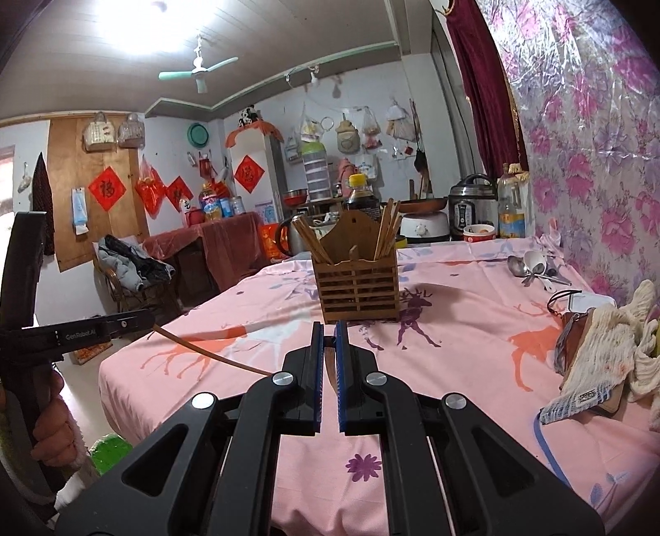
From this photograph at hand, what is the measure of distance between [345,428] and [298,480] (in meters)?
0.175

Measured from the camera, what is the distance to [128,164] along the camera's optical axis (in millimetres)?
1846

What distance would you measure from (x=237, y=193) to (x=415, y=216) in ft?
7.734

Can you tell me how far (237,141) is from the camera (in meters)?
2.566

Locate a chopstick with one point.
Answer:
(206, 352)

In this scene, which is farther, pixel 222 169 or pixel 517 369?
pixel 222 169

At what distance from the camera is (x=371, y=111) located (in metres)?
2.327

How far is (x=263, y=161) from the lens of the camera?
8.359 feet

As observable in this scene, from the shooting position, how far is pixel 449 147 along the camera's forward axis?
204.1cm

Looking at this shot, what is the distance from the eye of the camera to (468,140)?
76.51 inches

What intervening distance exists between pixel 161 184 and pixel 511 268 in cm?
305.5

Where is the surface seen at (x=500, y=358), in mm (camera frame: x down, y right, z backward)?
(118, 220, -260)

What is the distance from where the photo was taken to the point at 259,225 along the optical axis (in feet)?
8.042

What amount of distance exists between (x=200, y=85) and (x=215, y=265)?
1.428 meters

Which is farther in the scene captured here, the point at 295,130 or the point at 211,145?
the point at 211,145

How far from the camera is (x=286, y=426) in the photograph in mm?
67

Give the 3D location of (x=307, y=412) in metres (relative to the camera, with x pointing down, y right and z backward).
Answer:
(0.044, -0.007, -0.069)

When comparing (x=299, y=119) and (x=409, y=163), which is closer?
(x=409, y=163)
